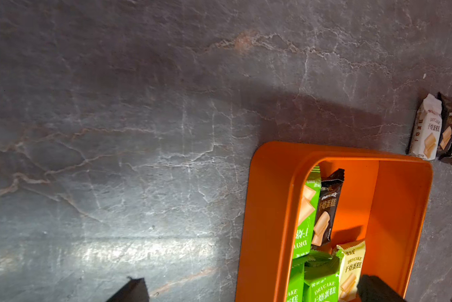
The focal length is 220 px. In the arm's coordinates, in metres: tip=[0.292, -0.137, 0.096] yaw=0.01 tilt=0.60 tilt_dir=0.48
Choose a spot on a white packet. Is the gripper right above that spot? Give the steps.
White packet: pixel (427, 124)
Spot straight below the gripper: (193, 211)
Offset right in the picture ≈ 0.318 m
Offset up in the picture ≈ 0.051 m
Picture right, in the arm's axes = (cos(yaw), sin(yaw)) = (cos(0.01), sin(0.01)) = (1.000, 0.010)
Picture up, in the arm's axes = (-sin(yaw), cos(yaw)) = (-0.010, 1.000)
Move = offset right × picture right + offset up × picture up = 0.318 × (1.000, 0.010) + 0.051 × (-0.010, 1.000) = (0.317, 0.054) m
Target = tip + move = (0.292, -0.137) + (0.317, 0.054) = (0.609, -0.083) m
Length of the move = √(0.317² + 0.054²) = 0.322 m
Lined up (within 0.02 m)? 0.322 ≥ 0.02, so no
